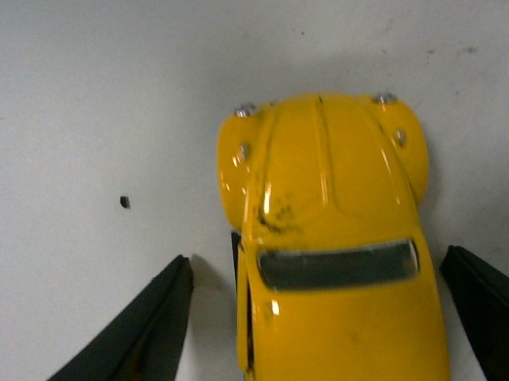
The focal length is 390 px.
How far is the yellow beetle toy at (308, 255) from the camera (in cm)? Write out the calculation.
Physical size ≈ 4.0 cm
Endpoints: (235, 263), (426, 244)
Size in pixels = √((426 − 235)² + (263 − 244)²) = 192 px
Depth = focal length × physical size ÷ size in pixels = 390 × 4.0 ÷ 192 = 8.1 cm
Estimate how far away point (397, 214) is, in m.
0.081
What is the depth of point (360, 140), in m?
0.083
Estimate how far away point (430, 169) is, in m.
0.101
